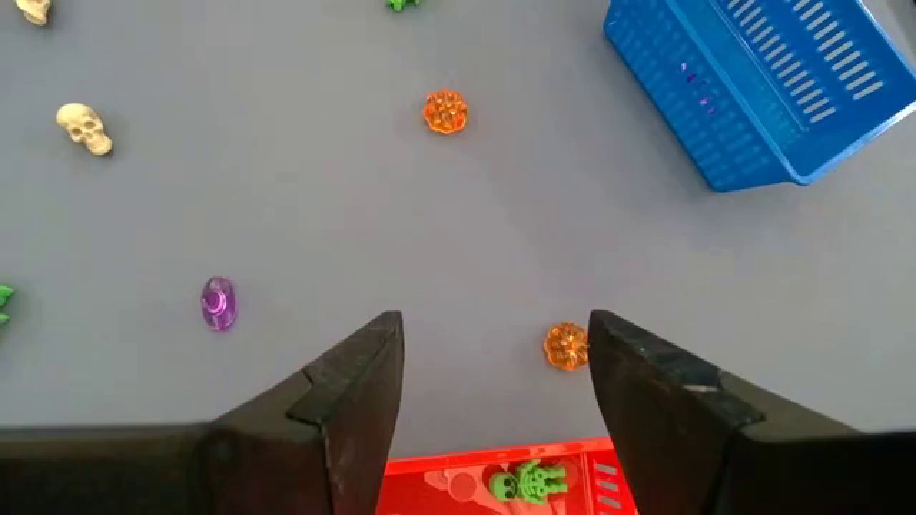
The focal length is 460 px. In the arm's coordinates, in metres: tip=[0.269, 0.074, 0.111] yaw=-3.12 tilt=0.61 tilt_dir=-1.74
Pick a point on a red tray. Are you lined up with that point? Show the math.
Red tray: at (504, 484)
Going straight down, the gripper lands at: (445, 353)
Offset right in the image ≈ 0.026 m
Offset up in the image ≈ -0.058 m
Image right, in the arm's axes = (cos(yaw), sin(yaw)) = (cos(-3.12), sin(-3.12)) = (-1.000, -0.022)
Image up, in the arm's axes = (-sin(yaw), cos(yaw)) = (0.022, -1.000)
Move = offset right · image right + offset up · image up = 0.026 · (-1.000, -0.022) + (-0.058) · (0.022, -1.000) = (-0.027, 0.057) m
New position = tip + move = (0.269, 0.074) + (-0.027, 0.057) = (0.242, 0.131) m
Length of the move = √((-0.027)² + 0.057²) = 0.063 m
Lined up (within 0.02 m)? 0.063 ≥ 0.02, so no
